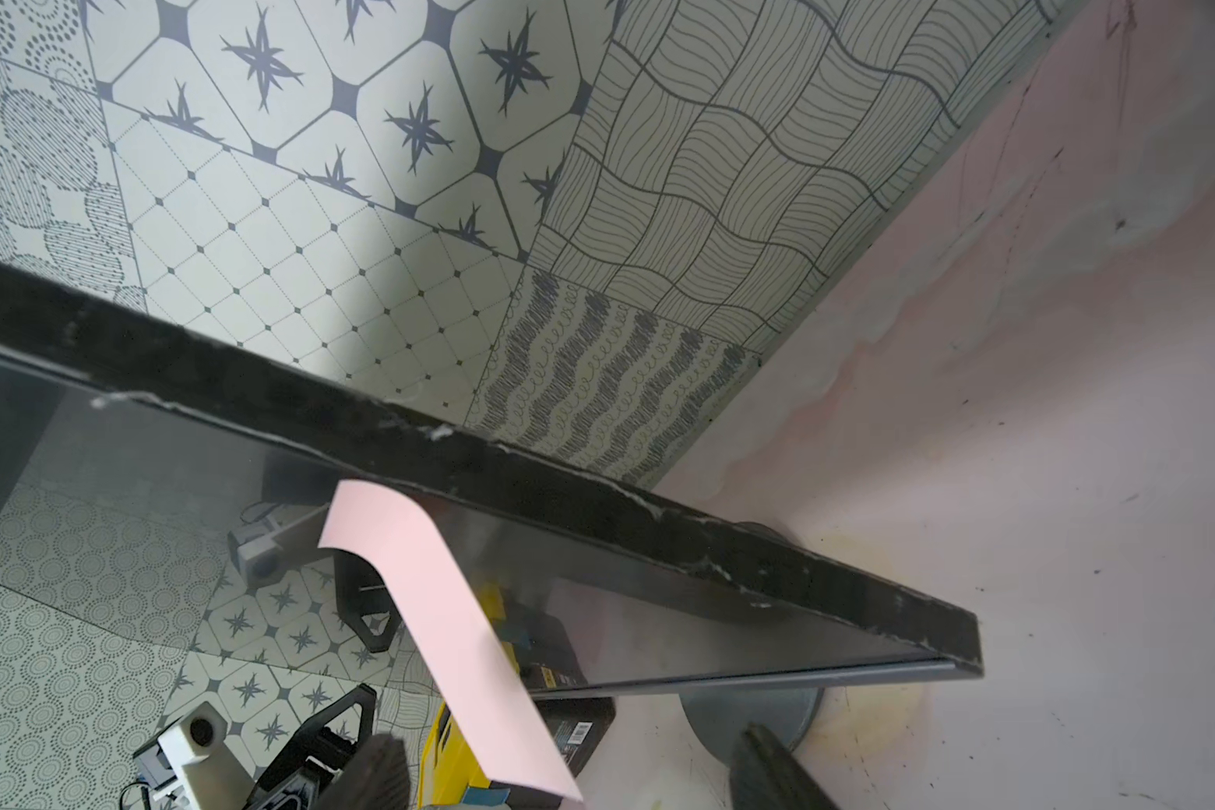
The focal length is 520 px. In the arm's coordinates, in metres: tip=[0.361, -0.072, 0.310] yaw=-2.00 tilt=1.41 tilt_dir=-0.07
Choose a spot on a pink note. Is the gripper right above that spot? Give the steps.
Pink note: pixel (380, 527)
Going straight down, the gripper lands: right of the image
Offset right in the image ≈ -0.005 m
Offset up in the image ≈ 0.038 m
Image right, in the arm's axes = (cos(yaw), sin(yaw)) = (cos(-2.00), sin(-2.00)) = (-0.416, -0.909)
Image up, in the arm's axes = (-sin(yaw), cos(yaw)) = (0.909, -0.416)
Move = offset right × image right + offset up × image up = -0.005 × (-0.416, -0.909) + 0.038 × (0.909, -0.416) = (0.037, -0.011) m
Goal = tip + move = (0.361, -0.072) + (0.037, -0.011) = (0.398, -0.083) m
Length of the move = √(0.037² + (-0.011)²) = 0.039 m
Lined up (within 0.02 m)? 0.039 ≥ 0.02, so no
